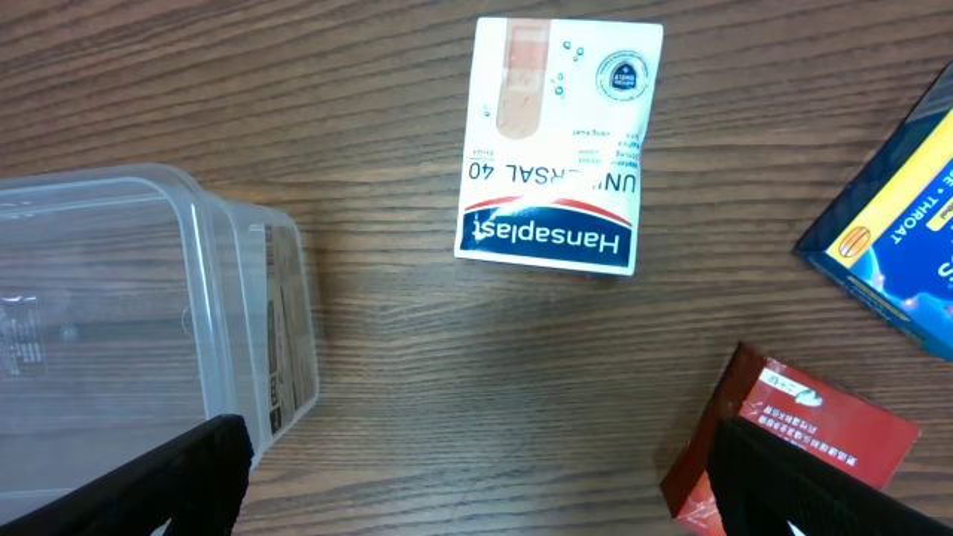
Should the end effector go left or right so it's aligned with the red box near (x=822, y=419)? right
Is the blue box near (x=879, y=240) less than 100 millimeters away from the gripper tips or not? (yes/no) no
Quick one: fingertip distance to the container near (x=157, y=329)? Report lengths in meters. 0.257 meters
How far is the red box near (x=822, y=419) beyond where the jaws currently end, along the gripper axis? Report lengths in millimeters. 91 millimeters
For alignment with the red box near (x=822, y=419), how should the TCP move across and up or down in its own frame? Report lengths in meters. right: 0.152 meters, then down: 0.076 meters
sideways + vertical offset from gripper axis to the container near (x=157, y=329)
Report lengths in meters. left: 0.183 meters, then down: 0.077 meters
